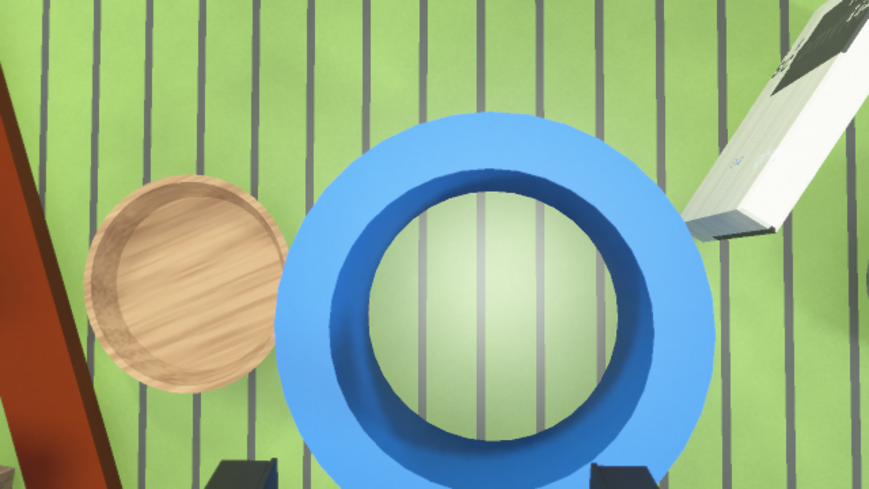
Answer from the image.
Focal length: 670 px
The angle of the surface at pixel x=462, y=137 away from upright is 90°.
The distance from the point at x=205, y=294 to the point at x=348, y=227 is 0.074 metres.
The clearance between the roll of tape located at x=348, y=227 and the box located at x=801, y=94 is 0.010 metres.
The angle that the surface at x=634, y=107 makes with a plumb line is 90°.
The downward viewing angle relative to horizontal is 84°.
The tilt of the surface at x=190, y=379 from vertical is 26°.
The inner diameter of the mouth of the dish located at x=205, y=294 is 0.062 metres.
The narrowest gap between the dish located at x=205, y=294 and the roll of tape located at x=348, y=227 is 0.008 metres.
